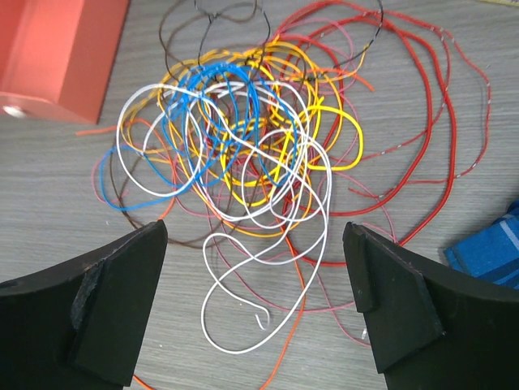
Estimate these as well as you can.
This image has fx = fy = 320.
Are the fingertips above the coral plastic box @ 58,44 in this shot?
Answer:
no
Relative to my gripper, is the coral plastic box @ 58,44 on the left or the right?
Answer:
left
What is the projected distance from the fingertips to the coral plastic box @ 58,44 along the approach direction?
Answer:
336 millimetres
